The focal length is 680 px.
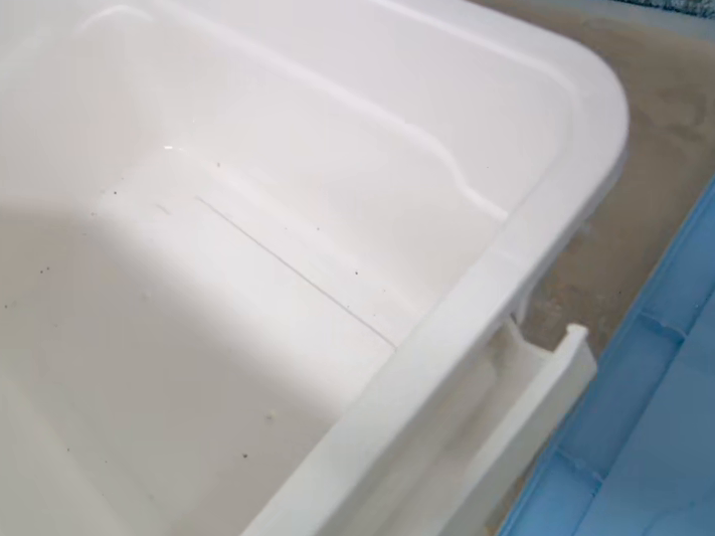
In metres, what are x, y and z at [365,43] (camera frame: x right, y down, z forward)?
(0.001, -0.078, 0.256)

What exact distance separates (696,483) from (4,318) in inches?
14.98

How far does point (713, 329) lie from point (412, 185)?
0.498ft

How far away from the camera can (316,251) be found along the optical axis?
15.46 inches

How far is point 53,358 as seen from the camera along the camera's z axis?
1.264 feet

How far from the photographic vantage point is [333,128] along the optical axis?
310 mm

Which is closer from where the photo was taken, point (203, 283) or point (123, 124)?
point (203, 283)

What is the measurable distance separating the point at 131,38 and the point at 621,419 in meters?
0.32

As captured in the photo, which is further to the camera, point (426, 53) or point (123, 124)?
point (123, 124)

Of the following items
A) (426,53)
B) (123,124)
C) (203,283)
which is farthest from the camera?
(123,124)

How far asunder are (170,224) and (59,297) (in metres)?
0.08

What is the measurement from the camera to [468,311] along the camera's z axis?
17.0 centimetres

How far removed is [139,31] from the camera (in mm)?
381

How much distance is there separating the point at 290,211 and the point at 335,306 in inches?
2.55

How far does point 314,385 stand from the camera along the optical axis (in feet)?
1.16

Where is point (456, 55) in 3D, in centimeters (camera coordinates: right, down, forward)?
(3.0, -6.4, 22.7)

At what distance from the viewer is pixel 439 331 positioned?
0.552ft

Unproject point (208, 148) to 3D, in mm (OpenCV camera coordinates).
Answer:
(-98, -72, 430)

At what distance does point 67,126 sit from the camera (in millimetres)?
395

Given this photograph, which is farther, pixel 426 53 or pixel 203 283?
pixel 203 283

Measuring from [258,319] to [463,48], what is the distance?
0.20 meters

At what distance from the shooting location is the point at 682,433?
1.032 feet

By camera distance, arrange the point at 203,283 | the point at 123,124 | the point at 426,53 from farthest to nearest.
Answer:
the point at 123,124, the point at 203,283, the point at 426,53
